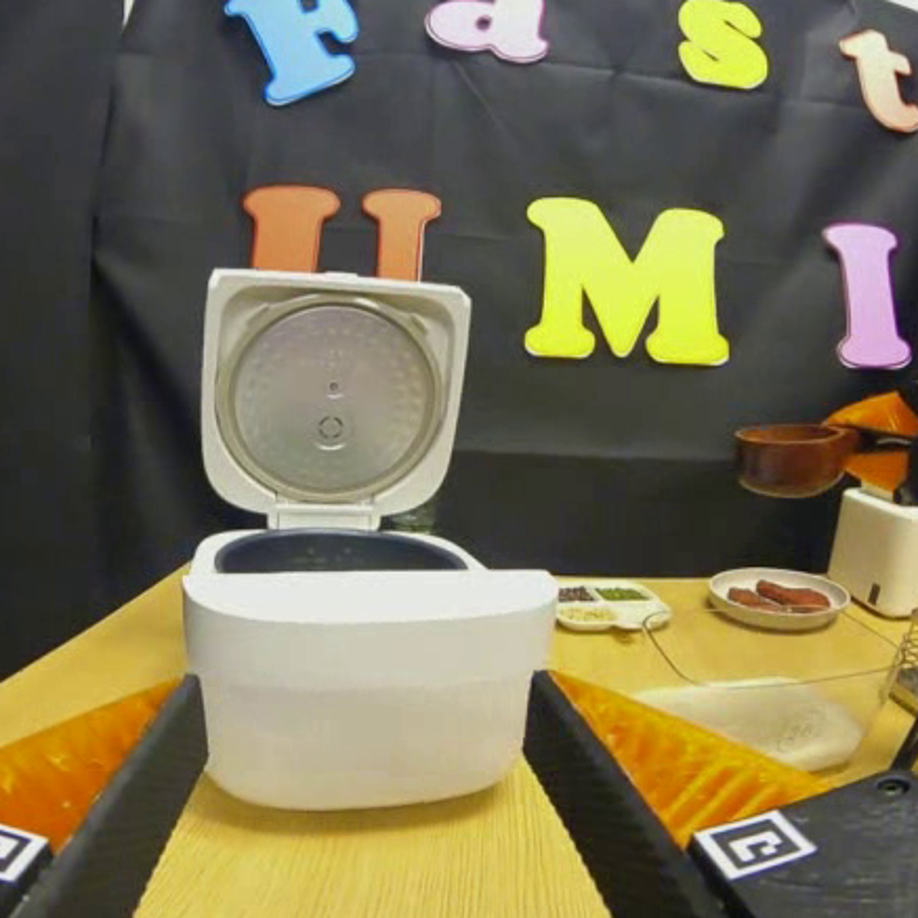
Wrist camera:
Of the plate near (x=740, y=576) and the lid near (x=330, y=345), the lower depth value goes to the lid.
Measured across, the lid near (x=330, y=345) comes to 8.7 inches.
